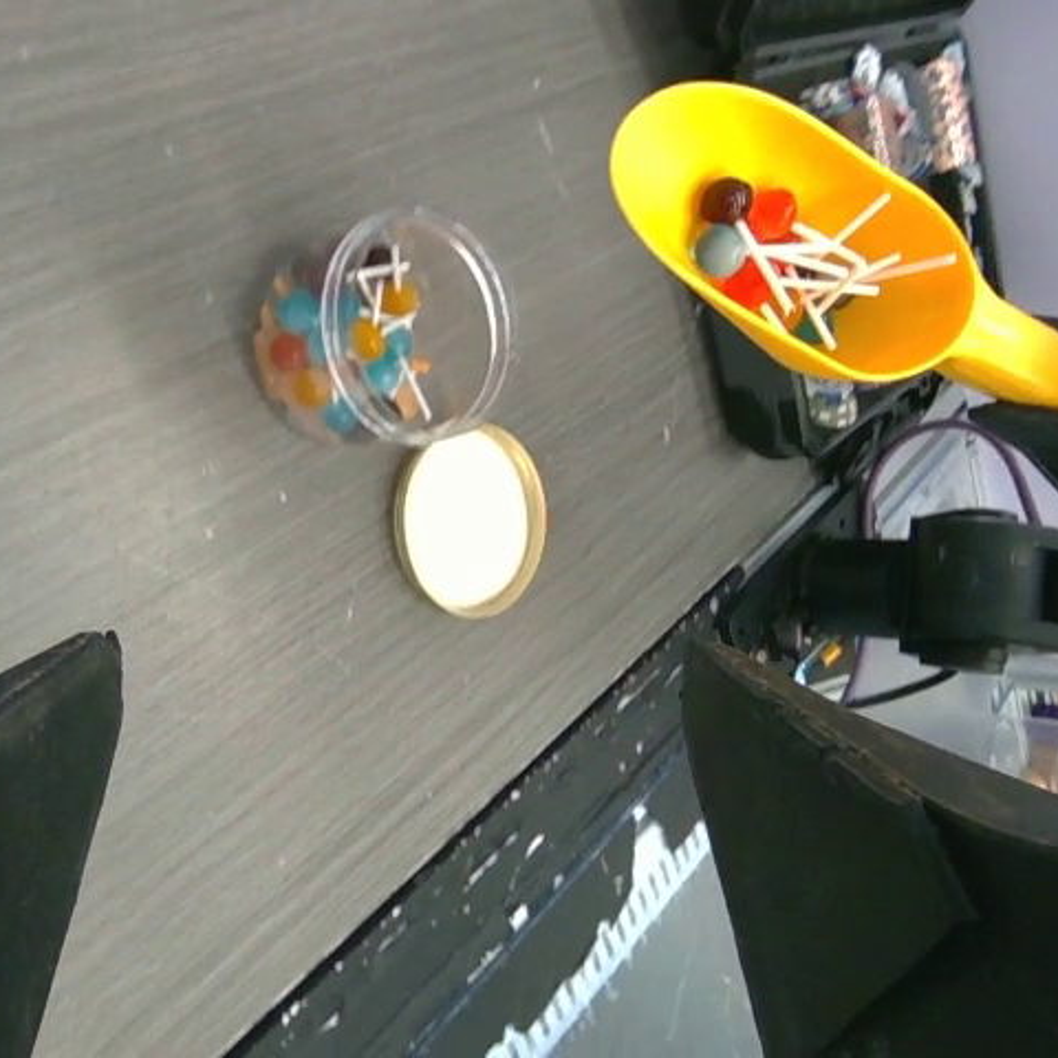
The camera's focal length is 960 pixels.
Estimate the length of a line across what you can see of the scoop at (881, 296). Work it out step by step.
True span: about 6.1 cm
Edges: (814, 376), (947, 219)
Span in the image = sqrt((947 - 814)^2 + (376 - 219)^2) = 206 px
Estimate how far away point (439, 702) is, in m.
0.421
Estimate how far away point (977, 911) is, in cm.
7.1
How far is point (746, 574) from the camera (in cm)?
58.2
